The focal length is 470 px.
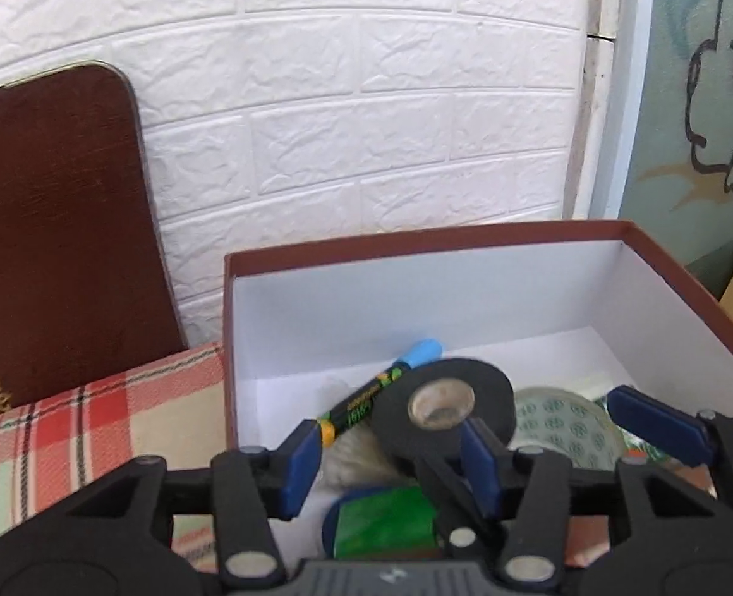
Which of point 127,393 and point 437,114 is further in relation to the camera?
point 437,114

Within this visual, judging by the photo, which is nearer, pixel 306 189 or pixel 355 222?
pixel 306 189

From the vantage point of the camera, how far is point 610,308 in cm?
34.0

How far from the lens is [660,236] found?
28.77 inches

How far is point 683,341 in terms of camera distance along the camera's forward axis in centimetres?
26.4

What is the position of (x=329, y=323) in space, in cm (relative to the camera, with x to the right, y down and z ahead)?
(-2.4, 1.7, 30.5)

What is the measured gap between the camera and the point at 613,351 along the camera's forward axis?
34.1 centimetres

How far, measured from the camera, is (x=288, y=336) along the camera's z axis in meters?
0.304

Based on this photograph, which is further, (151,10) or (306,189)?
(306,189)

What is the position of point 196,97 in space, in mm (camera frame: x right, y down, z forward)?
(-128, -150, 313)

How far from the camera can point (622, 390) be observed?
17.6 cm

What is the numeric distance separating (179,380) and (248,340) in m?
0.081

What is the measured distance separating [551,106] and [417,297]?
0.338m

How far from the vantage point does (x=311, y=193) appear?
15.84 inches

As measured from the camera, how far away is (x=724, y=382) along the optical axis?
0.227 metres

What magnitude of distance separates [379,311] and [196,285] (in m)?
0.174

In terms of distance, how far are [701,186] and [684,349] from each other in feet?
2.279
